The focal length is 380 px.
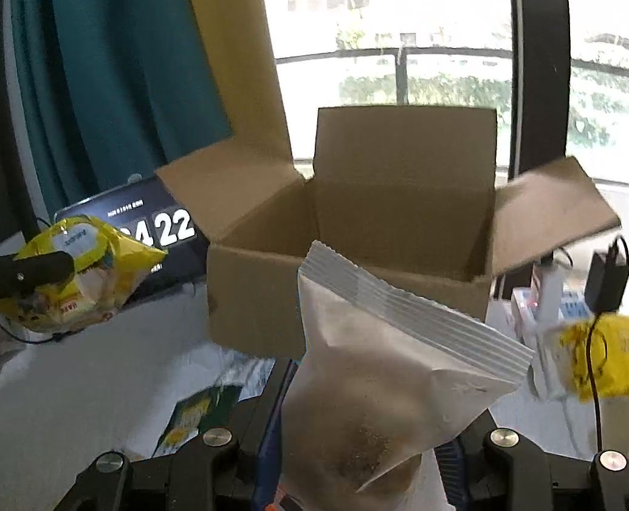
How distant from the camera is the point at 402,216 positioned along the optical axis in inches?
19.56

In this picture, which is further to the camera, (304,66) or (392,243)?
(304,66)

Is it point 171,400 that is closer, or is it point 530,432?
point 530,432

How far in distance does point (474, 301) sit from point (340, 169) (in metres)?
0.32

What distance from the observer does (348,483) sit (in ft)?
0.28

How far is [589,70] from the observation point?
4.187ft

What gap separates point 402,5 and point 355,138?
1413 mm

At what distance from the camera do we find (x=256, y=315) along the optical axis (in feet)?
1.12

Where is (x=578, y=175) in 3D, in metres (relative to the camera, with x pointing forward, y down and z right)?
(0.299, -0.083, 0.258)

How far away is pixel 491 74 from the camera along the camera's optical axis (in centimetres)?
148.2

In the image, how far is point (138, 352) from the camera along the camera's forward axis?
1.357 ft

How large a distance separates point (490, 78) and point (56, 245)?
183.3cm

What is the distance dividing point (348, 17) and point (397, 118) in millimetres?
1450

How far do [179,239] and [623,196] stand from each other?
1949 millimetres

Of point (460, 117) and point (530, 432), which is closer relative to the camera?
point (530, 432)

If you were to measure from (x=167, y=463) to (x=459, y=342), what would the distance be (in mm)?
74

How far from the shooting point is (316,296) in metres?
0.10

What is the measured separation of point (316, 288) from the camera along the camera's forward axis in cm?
9.9

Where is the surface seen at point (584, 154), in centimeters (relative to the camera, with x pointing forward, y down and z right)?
(149.5, -53.5, 134.9)

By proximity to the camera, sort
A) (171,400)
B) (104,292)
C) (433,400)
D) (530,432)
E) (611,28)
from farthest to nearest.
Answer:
(611,28), (171,400), (530,432), (104,292), (433,400)

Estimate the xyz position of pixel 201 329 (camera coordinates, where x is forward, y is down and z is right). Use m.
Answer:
(0.445, 0.090, -0.141)

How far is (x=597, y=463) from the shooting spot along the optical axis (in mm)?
54

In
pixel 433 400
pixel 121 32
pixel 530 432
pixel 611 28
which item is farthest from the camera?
pixel 611 28
